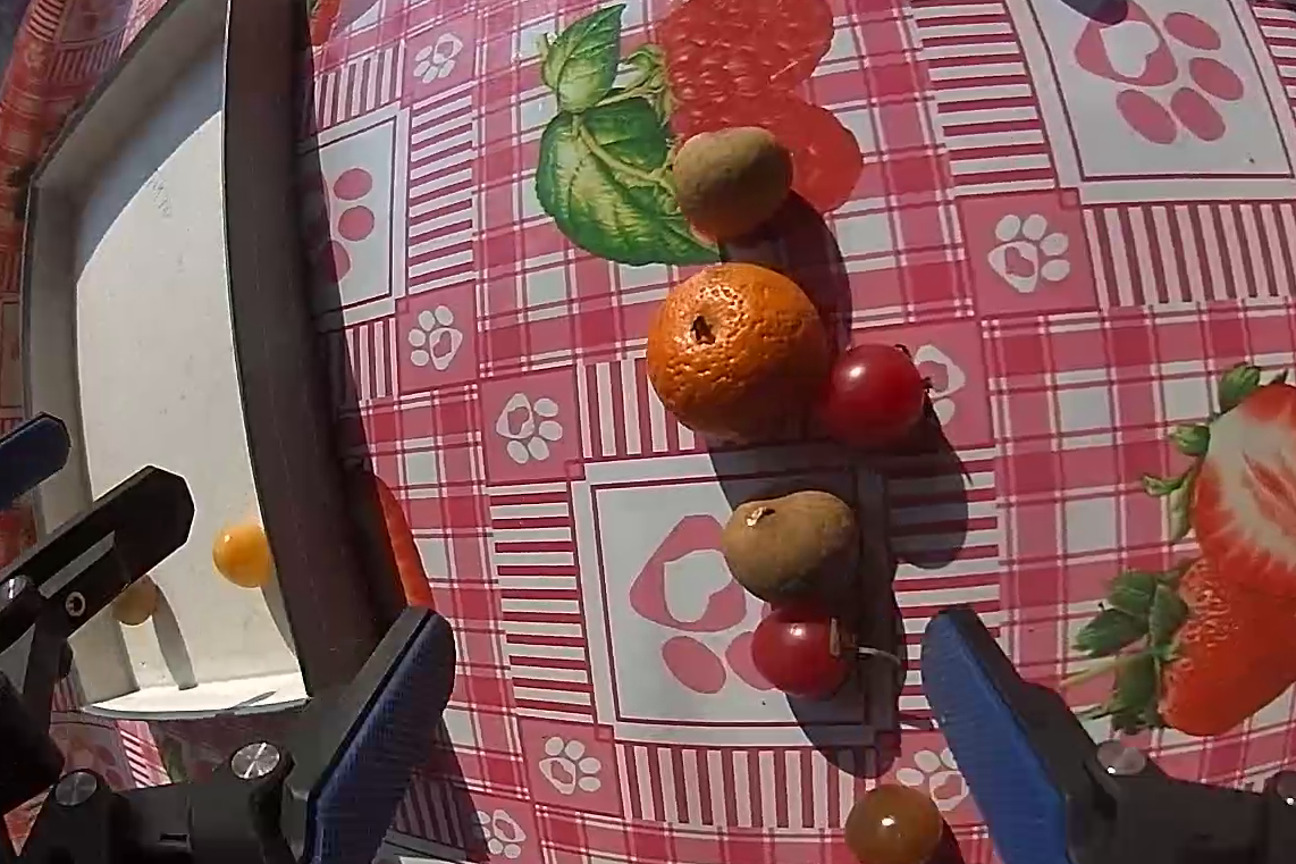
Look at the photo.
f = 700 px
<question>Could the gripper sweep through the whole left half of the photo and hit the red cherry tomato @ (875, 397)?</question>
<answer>no</answer>
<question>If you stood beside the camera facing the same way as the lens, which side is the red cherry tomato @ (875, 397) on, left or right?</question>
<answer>right</answer>
